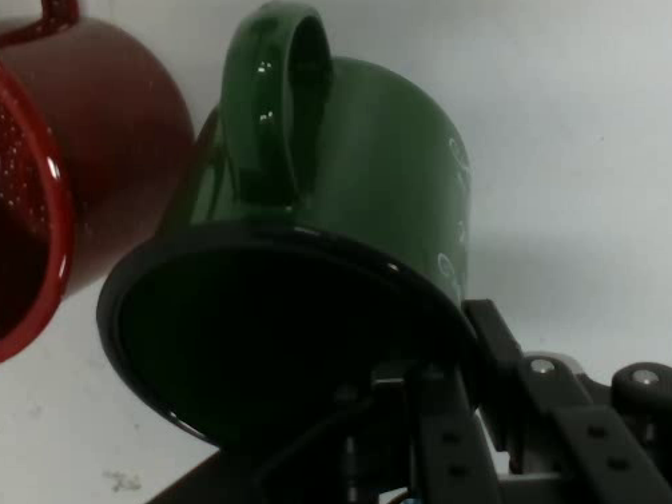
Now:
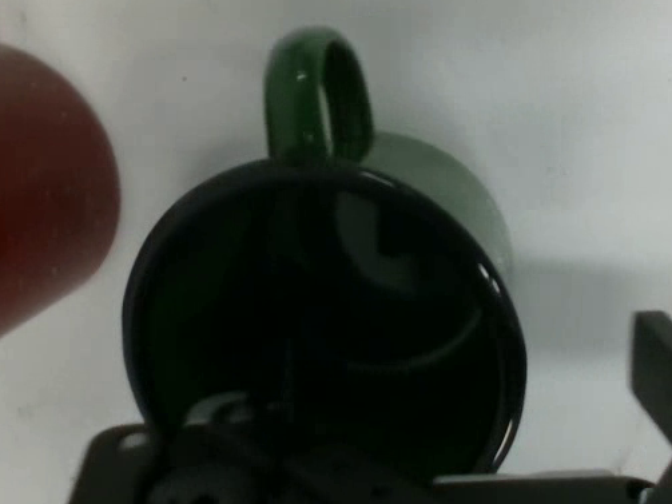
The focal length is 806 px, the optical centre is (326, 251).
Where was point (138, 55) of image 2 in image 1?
[218, 29]
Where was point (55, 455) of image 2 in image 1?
[122, 404]
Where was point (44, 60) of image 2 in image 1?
[130, 33]
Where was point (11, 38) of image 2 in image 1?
[100, 11]
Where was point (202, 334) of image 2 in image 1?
[279, 283]
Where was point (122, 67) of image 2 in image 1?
[202, 40]
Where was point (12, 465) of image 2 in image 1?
[81, 414]
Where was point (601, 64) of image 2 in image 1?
[653, 42]
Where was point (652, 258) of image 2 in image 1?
out of view
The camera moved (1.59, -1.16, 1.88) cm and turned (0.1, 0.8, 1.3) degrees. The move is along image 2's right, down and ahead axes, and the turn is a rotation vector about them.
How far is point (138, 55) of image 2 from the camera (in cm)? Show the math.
Match in image 1: (218, 29)
Lens distortion: small
Corrected for the turn = (218, 29) rotated by (-0.1, -0.8, -1.3) degrees = (202, 33)
Disparity in x = 202 - 138 = 64 px
Pixels from centre = 202 - 326 = -124 px
Depth = (focal length * move right - pixels from centre * move ahead) / disparity = (806 * 1.59 - (-124) * 1.88) / 64 = (1281.54 - (-233.12)) / 64 = 1514.66 / 64 = 23.7 cm
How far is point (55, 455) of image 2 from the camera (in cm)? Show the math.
Match in image 1: (122, 404)
Lens distortion: small
Corrected for the turn = (122, 404) rotated by (-0.1, -0.8, -1.3) degrees = (113, 411)
Disparity in x = 113 - 55 = 58 px
Pixels from centre = 113 - 326 = -213 px
Depth = (focal length * move right - pixels from centre * move ahead) / disparity = (806 * 1.59 - (-213) * 1.88) / 58 = (1281.54 - (-400.44)) / 58 = 1681.98 / 58 = 29.0 cm
